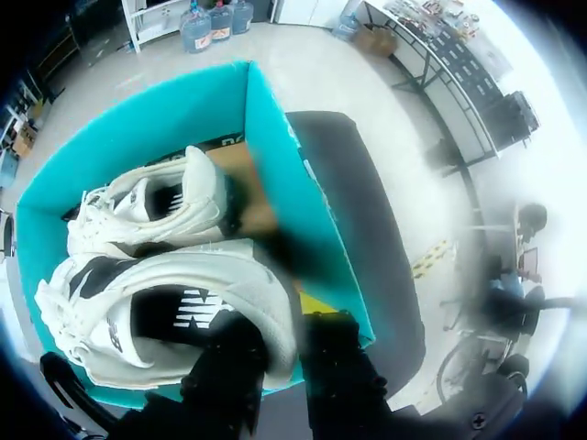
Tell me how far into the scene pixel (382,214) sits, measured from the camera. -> about 32.4 cm
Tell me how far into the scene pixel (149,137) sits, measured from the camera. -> about 17.6 cm
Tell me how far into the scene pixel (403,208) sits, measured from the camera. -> about 129.4 cm
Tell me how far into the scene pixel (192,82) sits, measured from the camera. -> about 13.4 cm
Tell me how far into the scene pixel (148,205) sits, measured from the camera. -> about 15.4 cm
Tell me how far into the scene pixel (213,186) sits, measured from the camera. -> about 15.4 cm
